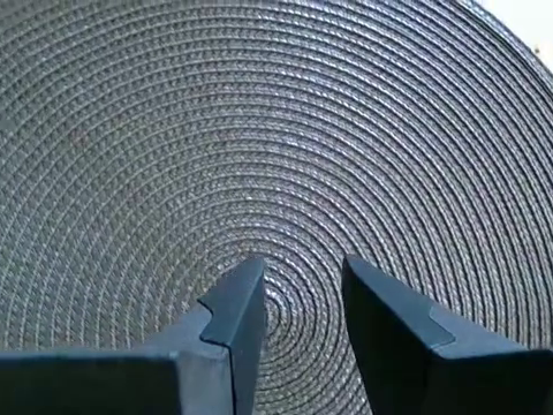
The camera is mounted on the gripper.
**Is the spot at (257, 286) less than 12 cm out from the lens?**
yes

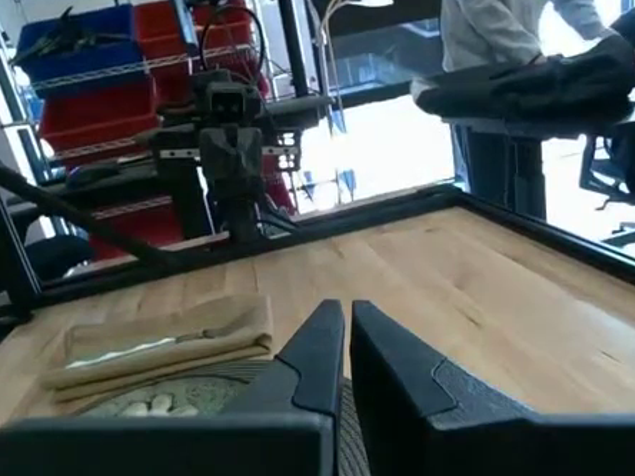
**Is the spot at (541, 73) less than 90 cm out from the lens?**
no

